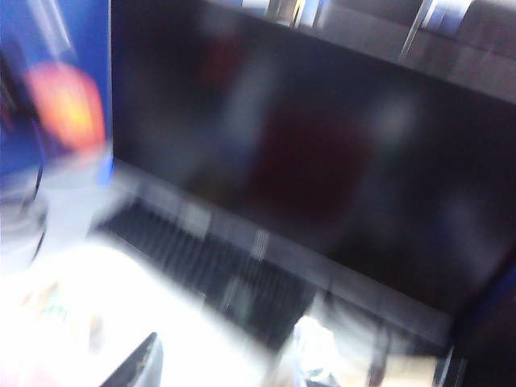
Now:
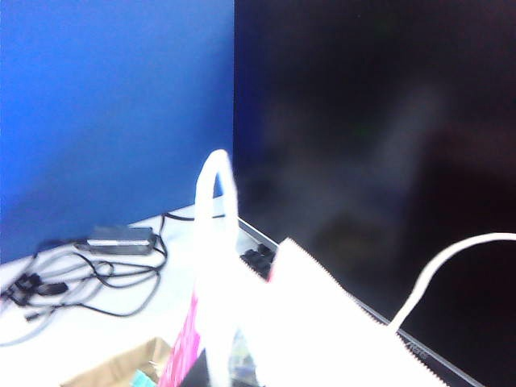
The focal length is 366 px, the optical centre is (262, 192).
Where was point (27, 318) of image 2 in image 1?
out of view
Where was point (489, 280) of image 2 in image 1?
[292, 203]
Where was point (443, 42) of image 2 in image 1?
[262, 63]
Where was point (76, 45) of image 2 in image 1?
out of view
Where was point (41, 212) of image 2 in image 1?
out of view
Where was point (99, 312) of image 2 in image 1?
out of view
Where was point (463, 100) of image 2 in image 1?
[274, 99]
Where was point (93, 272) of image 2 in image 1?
out of view
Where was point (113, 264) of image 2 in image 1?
out of view
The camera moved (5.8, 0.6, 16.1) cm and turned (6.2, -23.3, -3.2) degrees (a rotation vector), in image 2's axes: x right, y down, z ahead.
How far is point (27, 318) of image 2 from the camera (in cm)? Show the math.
In image 1: out of view, so can't triangulate
Estimated depth ≈ 54.3 cm
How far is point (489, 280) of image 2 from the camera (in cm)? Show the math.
In image 1: (292, 203)
Lens distortion: small
With the camera's turn undone = (292, 203) rotated by (-6.2, 23.3, 3.2) degrees = (456, 254)
Disparity in x = 456 − 489 = -33 px
Pixels from centre = 456 − 262 = 194 px
Depth = (focal length × move right − pixels from centre × move ahead) ÷ disparity = (366 × 5.8 − 194 × 16.1) ÷ (-33) = (2122.8 − 3123.4) ÷ (-33) = -1000.6 ÷ (-33) = 30.3 cm
